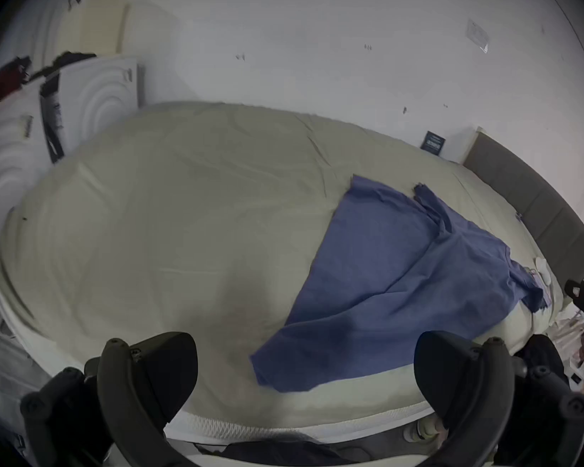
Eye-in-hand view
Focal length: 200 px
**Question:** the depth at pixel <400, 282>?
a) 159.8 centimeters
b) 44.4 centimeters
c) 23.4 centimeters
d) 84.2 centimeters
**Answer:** c

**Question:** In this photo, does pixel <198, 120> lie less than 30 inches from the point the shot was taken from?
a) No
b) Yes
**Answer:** b

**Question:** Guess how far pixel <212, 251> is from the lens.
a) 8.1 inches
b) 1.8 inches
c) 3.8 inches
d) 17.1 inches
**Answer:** a

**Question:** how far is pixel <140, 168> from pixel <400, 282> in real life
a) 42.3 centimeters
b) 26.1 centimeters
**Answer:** a

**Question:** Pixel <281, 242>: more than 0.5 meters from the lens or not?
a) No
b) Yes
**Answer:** a

